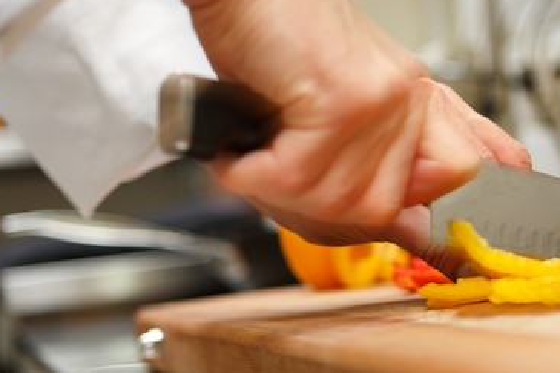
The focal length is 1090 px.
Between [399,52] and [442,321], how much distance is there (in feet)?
0.45

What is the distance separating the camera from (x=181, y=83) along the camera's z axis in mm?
520

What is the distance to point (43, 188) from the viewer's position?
2.69 m

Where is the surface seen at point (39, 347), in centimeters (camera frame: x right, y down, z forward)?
(-27, 18, 121)

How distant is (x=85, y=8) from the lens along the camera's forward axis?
769 millimetres

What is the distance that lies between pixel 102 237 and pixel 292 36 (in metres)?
1.13

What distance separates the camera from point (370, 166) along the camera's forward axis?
520 millimetres

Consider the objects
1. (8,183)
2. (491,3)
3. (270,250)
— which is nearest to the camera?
(270,250)

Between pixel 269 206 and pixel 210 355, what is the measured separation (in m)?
0.11

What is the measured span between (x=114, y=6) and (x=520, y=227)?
33cm

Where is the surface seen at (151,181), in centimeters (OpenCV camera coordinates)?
(-32, -1, 276)

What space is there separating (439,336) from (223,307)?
1.36 feet

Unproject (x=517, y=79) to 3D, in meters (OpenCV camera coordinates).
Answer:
(0.34, -0.15, 1.55)

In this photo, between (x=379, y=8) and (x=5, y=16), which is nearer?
(x=5, y=16)

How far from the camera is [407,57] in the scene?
55 centimetres

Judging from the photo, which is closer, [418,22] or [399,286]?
[399,286]

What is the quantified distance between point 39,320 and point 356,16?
108 centimetres

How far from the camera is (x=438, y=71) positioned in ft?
5.02

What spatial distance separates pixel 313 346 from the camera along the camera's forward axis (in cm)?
48

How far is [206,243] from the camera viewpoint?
1476 mm

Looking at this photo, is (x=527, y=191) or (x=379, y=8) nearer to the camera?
(x=527, y=191)

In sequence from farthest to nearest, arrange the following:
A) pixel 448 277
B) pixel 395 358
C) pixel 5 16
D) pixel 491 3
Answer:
pixel 491 3, pixel 448 277, pixel 5 16, pixel 395 358

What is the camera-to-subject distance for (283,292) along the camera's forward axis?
1.00 m
